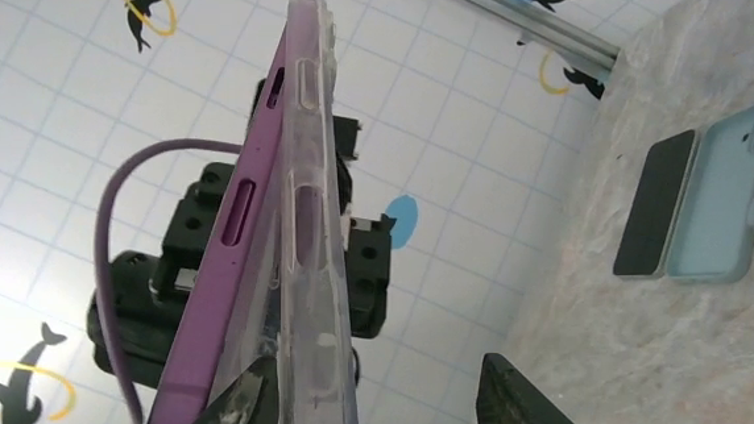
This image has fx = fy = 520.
Operator: How far forward of the tool tip is the light blue phone case at (723, 194), along the tool axis?
Robot: approximately 301 millimeters
Operator: How far apart sideways are the gripper tips and the light blue phone case at (723, 194), and in what direction?
Robot: right: 278 millimeters
